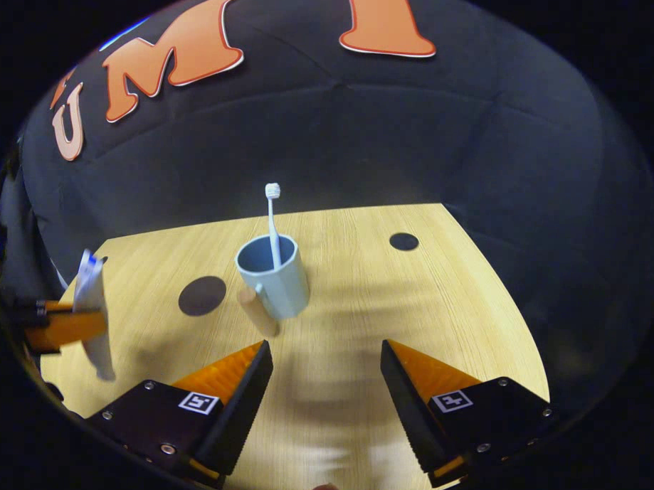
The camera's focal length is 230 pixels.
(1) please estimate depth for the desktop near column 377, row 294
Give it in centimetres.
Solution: 29.6
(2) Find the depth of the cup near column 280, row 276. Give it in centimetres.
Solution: 23.1
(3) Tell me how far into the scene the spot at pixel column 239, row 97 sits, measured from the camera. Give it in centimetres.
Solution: 29.0
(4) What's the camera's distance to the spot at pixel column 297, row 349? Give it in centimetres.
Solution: 23.9
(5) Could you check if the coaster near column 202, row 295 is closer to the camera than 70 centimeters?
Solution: yes
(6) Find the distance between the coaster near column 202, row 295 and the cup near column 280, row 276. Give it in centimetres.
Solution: 18.7
